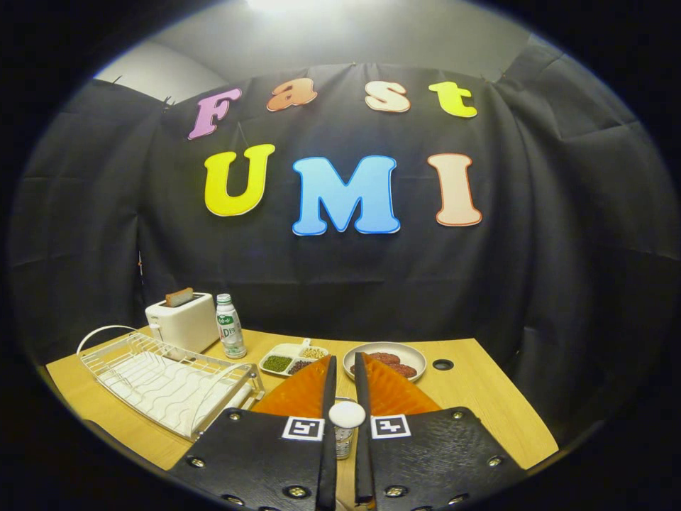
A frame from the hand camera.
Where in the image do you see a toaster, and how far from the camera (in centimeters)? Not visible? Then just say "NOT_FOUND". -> (181, 323), 45.2 cm
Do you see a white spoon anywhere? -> No.
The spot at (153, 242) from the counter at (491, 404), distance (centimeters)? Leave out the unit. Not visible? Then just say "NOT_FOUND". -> 132.5
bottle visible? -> Yes.
